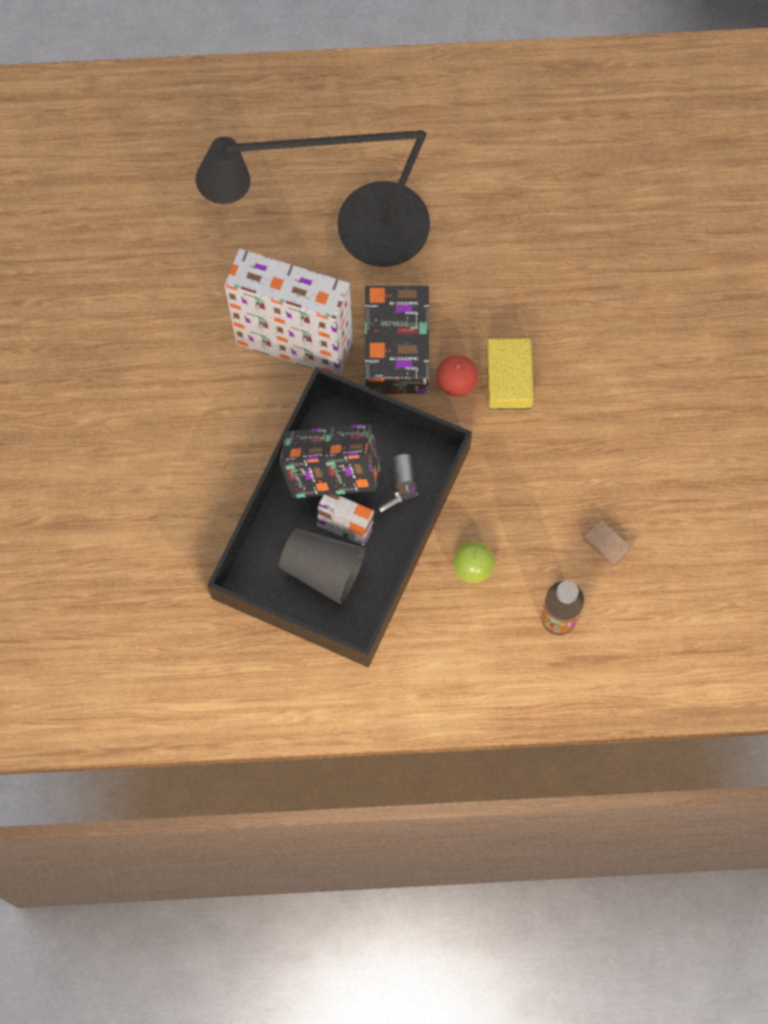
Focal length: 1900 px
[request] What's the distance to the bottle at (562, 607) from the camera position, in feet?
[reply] The image puts the bottle at (562, 607) at a depth of 8.9ft.
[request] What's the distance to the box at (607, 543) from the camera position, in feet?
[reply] The image puts the box at (607, 543) at a depth of 9.4ft.
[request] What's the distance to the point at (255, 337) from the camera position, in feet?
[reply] The image puts the point at (255, 337) at a depth of 9.6ft.
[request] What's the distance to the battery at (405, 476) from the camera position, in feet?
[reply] The image puts the battery at (405, 476) at a depth of 9.4ft.
